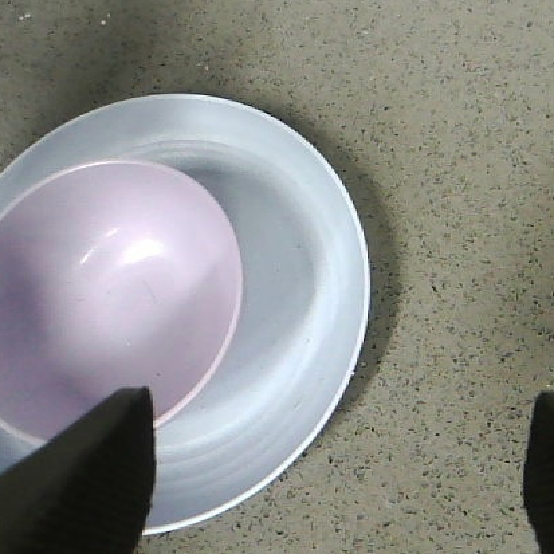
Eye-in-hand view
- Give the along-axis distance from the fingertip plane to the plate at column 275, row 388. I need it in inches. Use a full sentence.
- The forward distance from the fingertips along the gripper's pointing direction to the plate at column 275, row 388 is 7 in.
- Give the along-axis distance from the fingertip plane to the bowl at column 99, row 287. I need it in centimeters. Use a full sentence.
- Counting only the direction the gripper points, the bowl at column 99, row 287 is ahead of the jaw tips by 22 cm.
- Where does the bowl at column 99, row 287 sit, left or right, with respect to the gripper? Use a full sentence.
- To bring the tool in line with the bowl at column 99, row 287, nudge it left.
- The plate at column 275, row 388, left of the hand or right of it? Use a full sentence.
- From the hand's current position, the plate at column 275, row 388 is to the left.
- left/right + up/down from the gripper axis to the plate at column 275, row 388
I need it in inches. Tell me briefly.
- You'd move 1 in to the left and 4 in down.
